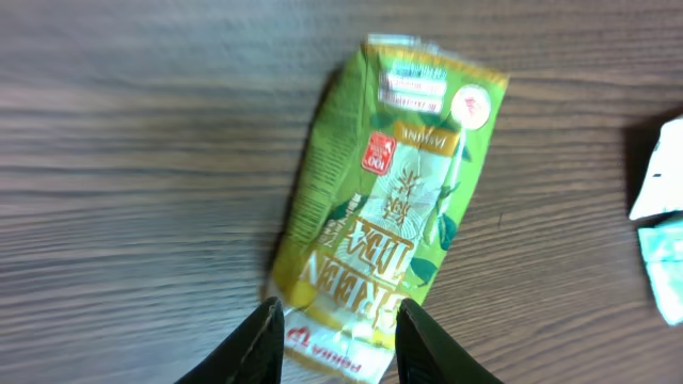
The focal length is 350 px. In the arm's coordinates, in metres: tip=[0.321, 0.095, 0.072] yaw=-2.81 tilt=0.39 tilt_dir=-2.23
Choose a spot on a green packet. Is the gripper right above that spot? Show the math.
Green packet: pixel (399, 139)
Where the gripper would land: (299, 251)
Gap right in the image ≈ 0.036 m
Gap up in the image ≈ 0.046 m
Image right, in the arm's axes = (cos(yaw), sin(yaw)) = (cos(-2.81), sin(-2.81)) = (-0.946, -0.326)
Image up, in the arm's axes = (-sin(yaw), cos(yaw)) = (0.326, -0.946)
Move = gap right * image right + gap up * image up = 0.036 * (-0.946, -0.326) + 0.046 * (0.326, -0.946) = (-0.019, -0.055) m
New position = tip + move = (0.321, 0.095) + (-0.019, -0.055) = (0.302, 0.040) m
Distance to move = sqrt((-0.019)^2 + (-0.055)^2) = 0.058 m
Lined up (within 0.02 m)? 0.058 >= 0.02, so no
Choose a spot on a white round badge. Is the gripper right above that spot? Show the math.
White round badge: pixel (471, 106)
Where the gripper would land: (299, 251)
Gap right in the image ≈ 0.058 m
Gap up in the image ≈ 0.057 m
Image right, in the arm's axes = (cos(yaw), sin(yaw)) = (cos(-2.81), sin(-2.81)) = (-0.946, -0.326)
Image up, in the arm's axes = (-sin(yaw), cos(yaw)) = (0.326, -0.946)
Move = gap right * image right + gap up * image up = 0.058 * (-0.946, -0.326) + 0.057 * (0.326, -0.946) = (-0.036, -0.073) m
New position = tip + move = (0.321, 0.095) + (-0.036, -0.073) = (0.285, 0.022) m
Distance to move = sqrt((-0.036)^2 + (-0.073)^2) = 0.081 m
Lined up (within 0.02 m)? 0.081 >= 0.02, so no
